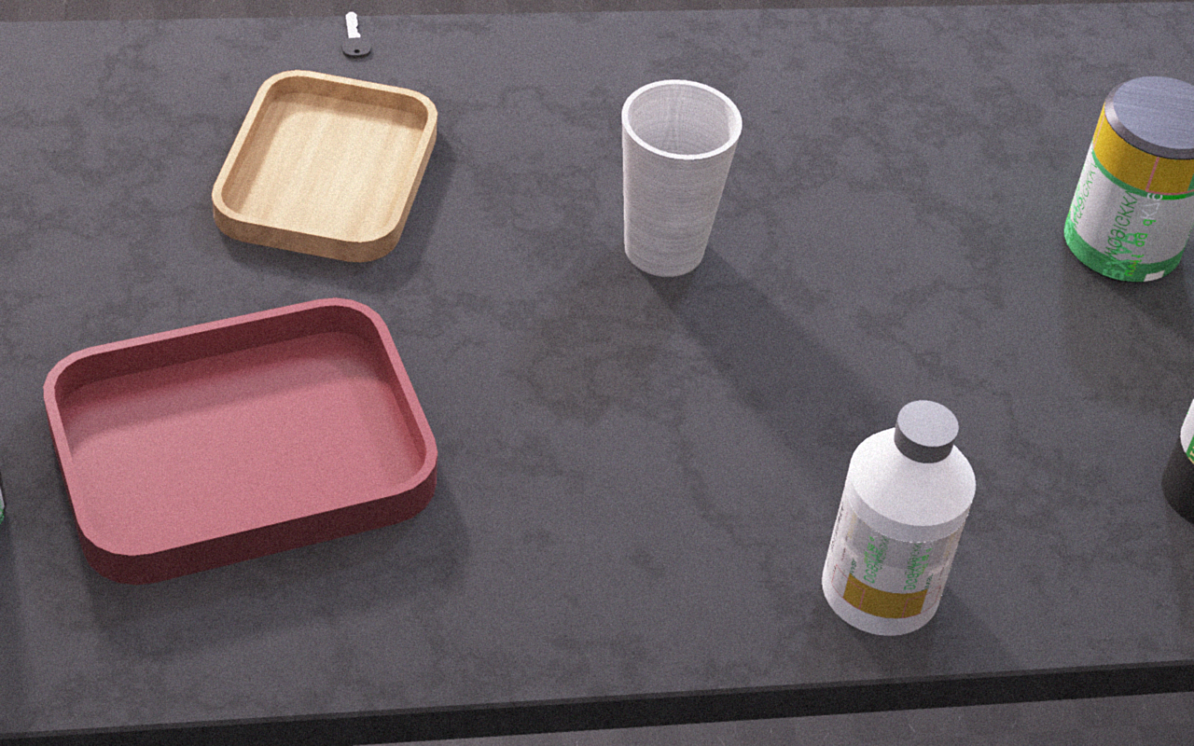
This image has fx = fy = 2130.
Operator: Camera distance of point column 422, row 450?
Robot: 117 centimetres
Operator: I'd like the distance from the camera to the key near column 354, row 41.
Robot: 142 centimetres
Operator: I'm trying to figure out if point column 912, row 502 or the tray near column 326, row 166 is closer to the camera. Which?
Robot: Point column 912, row 502
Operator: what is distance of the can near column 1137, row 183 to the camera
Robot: 126 centimetres
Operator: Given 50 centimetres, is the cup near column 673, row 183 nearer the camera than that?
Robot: No
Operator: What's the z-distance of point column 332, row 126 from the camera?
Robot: 136 centimetres
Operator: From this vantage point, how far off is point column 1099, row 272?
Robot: 132 centimetres
